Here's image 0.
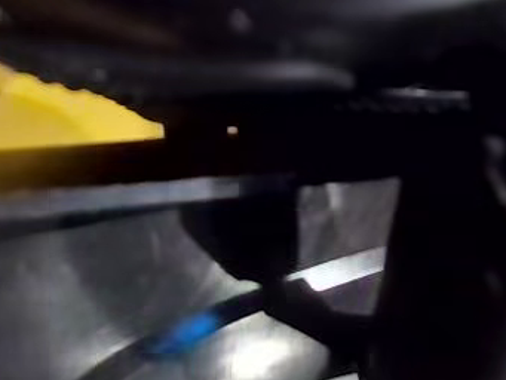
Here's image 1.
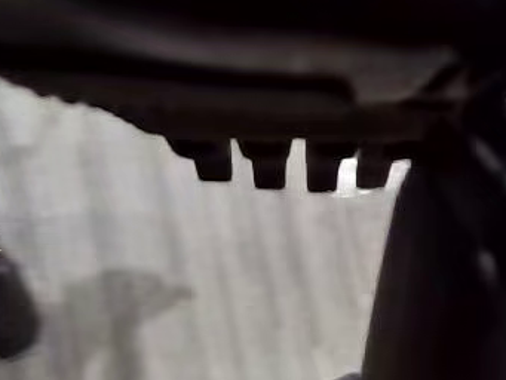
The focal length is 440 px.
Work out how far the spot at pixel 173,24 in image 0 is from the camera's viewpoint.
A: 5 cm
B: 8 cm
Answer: A
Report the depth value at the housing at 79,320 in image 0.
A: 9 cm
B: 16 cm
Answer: A
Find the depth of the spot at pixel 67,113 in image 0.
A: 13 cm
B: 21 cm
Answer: B
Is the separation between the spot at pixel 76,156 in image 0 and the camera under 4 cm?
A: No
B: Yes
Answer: A
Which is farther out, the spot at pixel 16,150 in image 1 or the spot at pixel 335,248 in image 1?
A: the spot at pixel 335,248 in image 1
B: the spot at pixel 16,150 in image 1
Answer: A
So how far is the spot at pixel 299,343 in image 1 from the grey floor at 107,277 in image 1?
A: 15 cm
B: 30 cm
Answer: B
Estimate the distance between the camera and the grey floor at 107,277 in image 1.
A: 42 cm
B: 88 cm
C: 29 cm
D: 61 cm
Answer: D
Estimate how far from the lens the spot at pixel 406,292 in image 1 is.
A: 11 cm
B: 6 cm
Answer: B
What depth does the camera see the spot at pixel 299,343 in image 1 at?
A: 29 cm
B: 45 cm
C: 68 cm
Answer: C
